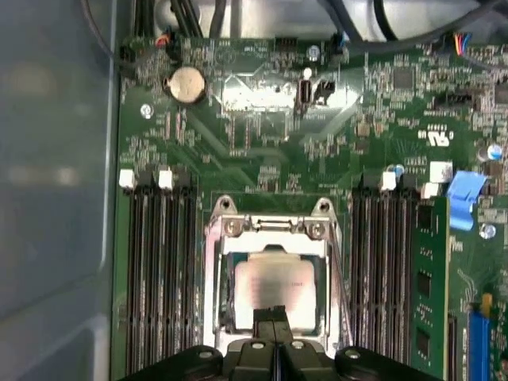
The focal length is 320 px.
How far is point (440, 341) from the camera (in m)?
0.145
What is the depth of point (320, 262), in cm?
17.2
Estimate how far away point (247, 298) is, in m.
0.168
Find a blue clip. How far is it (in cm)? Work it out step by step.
Location: (464, 188)
Opposite edges: (454, 228), (470, 171)
Size in pixels = √((470 − 454)² + (228 − 171)²) = 59 px
Real size ≈ 3.2 cm
Depth = focal length × real size / size in pixels = 320 × 3.2 / 59 = 17.4 cm
